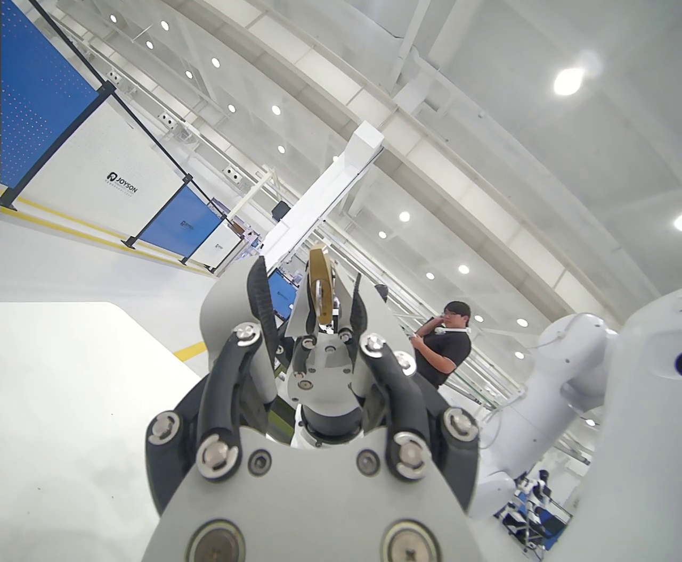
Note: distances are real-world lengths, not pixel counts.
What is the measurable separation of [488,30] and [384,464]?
5803mm

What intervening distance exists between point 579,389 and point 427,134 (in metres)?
6.131

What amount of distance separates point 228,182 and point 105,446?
7550 millimetres

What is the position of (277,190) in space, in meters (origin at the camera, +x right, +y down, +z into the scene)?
(-1.229, -2.537, 6.846)

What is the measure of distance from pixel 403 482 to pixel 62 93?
9.037 ft

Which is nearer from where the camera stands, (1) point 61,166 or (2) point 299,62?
(1) point 61,166

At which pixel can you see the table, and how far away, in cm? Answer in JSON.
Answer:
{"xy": [80, 372], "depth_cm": 35.1}

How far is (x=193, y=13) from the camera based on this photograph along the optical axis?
17.174 feet

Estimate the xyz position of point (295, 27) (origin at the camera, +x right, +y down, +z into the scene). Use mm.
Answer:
(-613, -5765, 5385)

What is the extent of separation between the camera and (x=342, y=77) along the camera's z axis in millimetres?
5333

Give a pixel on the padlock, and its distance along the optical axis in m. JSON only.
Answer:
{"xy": [319, 282], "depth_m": 0.165}

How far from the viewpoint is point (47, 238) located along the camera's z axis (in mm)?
1735

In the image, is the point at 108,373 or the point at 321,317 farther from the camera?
the point at 108,373

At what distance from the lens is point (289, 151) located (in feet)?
22.751

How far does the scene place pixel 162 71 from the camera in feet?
21.299

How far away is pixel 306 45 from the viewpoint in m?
5.374

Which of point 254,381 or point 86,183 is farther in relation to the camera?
point 86,183

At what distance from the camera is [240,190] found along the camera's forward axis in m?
6.856

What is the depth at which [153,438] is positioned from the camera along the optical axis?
0.076m
